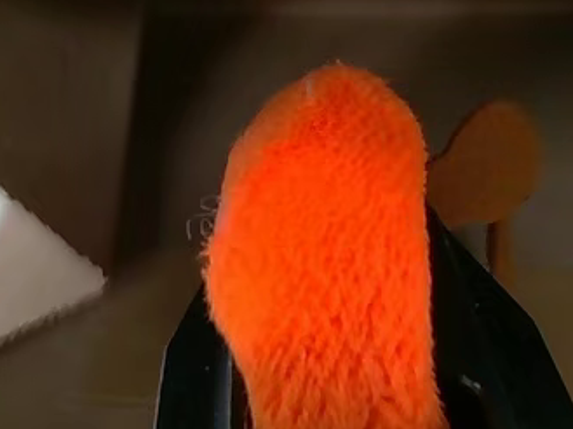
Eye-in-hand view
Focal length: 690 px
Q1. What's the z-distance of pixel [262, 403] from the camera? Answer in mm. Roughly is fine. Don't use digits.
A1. Sixty-three millimetres

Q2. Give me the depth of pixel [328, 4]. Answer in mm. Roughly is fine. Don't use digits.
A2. One hundred fifty-eight millimetres

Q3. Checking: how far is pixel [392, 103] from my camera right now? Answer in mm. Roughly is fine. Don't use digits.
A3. Seventy-six millimetres

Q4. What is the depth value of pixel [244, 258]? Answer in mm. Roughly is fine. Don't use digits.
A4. Sixty-five millimetres

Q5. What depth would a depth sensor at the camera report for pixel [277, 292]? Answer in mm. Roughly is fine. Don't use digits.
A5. Sixty-three millimetres

